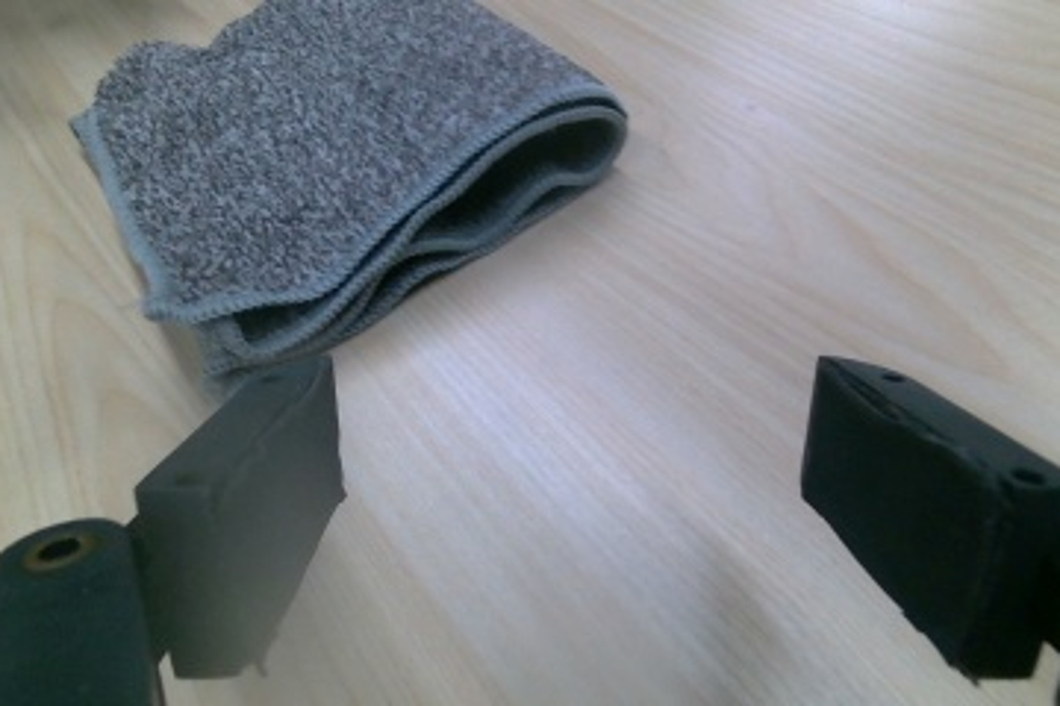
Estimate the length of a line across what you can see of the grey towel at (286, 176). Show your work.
Physical size ~ 13.0 cm
Edges: (127, 238), (574, 65)
Apparent size = sqrt((574 - 127)**2 + (238 - 65)**2) = 479 px
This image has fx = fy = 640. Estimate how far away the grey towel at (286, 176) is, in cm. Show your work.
Distance = focal length * physical size / apparent size = 640 * 13.0 / 479 = 17.4 cm
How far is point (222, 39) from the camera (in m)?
0.236
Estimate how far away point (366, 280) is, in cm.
15.7
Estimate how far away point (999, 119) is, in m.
0.197
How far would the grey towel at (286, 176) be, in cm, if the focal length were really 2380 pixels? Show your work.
Distance = focal length * physical size / apparent size = 2380 * 13.0 / 479 = 64.6 cm
